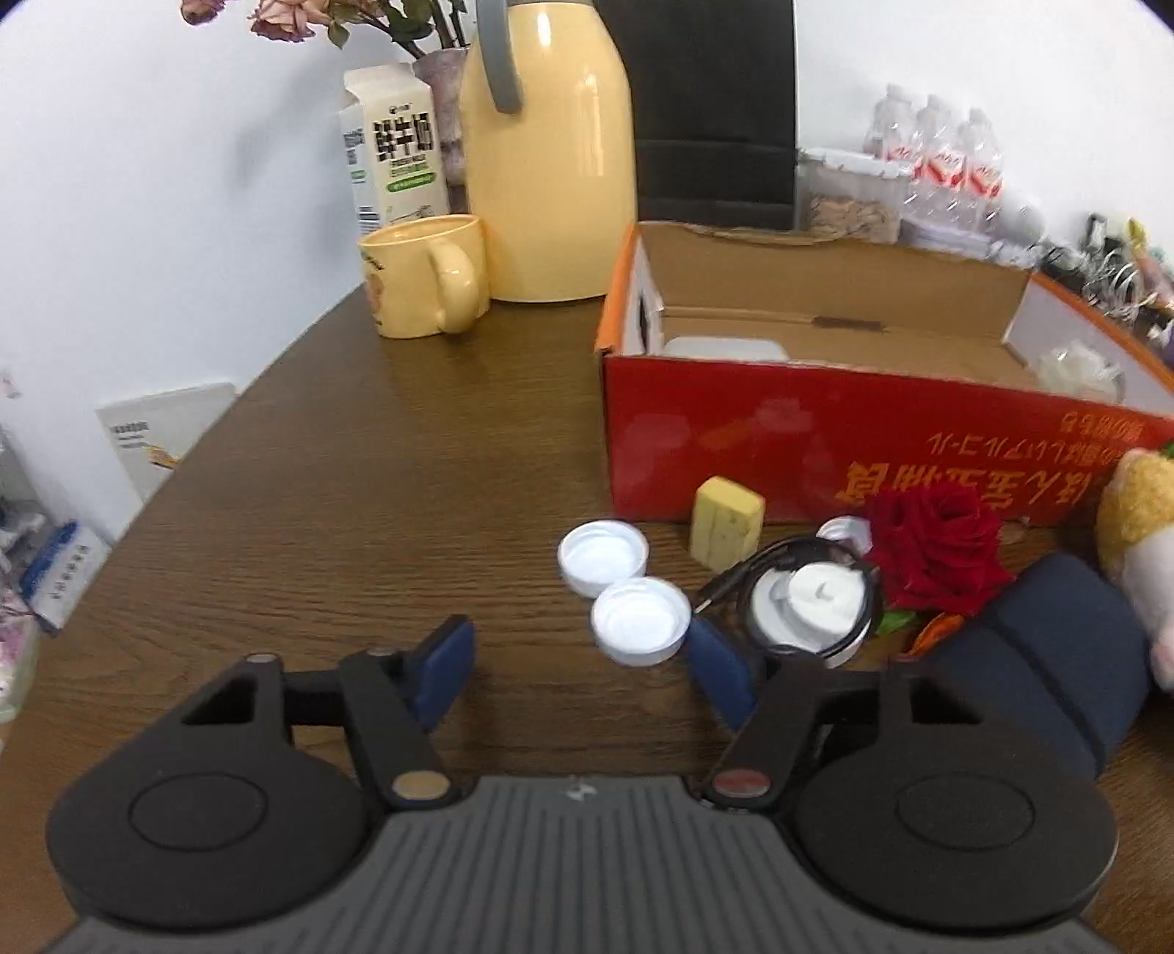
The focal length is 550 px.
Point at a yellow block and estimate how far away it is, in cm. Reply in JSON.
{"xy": [727, 522], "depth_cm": 17.4}
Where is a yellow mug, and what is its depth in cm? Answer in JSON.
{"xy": [426, 276], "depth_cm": 35.0}
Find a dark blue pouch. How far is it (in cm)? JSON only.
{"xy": [1043, 654], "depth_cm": 11.3}
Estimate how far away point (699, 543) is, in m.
0.188
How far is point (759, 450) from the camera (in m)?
0.182
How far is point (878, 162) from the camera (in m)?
0.406
